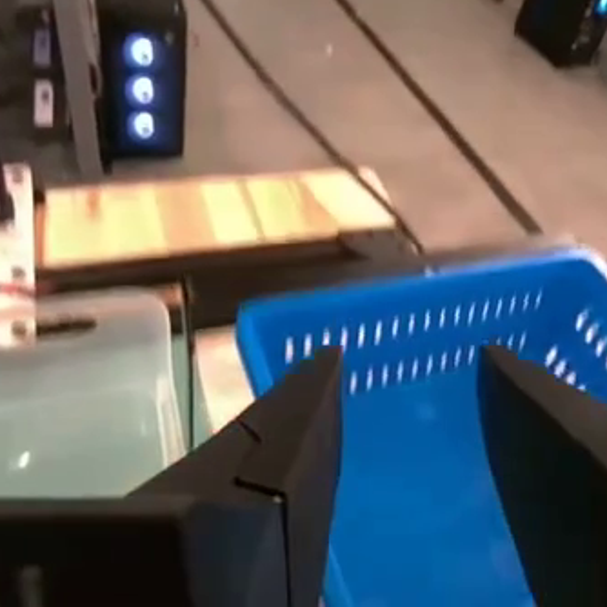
camera-to-blue basket near (x=418, y=435) distance: 0.239 metres
Vertical end effector aim correction toward the blue basket near (x=418, y=435) (wrist cam): down
